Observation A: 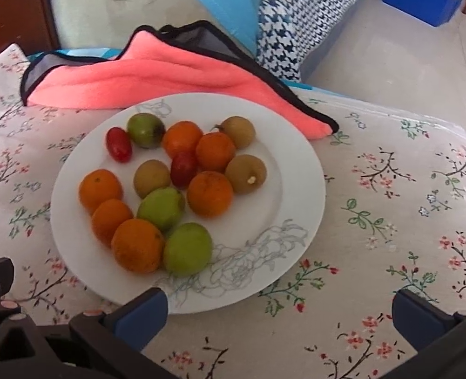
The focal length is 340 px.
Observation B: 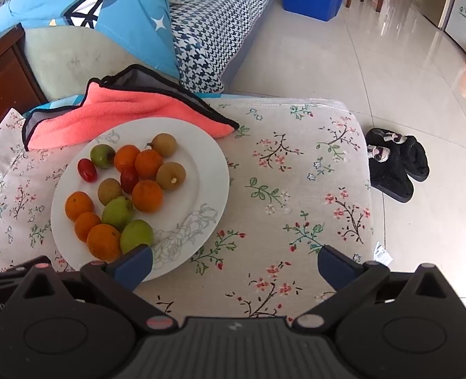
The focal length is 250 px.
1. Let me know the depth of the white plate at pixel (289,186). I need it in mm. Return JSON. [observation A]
{"estimate_mm": 250}
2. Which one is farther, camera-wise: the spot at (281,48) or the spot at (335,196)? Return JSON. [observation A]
{"estimate": "spot at (281,48)"}
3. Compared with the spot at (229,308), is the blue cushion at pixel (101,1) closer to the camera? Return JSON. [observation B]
{"estimate": false}
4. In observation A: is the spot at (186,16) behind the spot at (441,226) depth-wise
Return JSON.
{"estimate": true}
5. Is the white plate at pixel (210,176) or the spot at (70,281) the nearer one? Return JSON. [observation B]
{"estimate": "spot at (70,281)"}
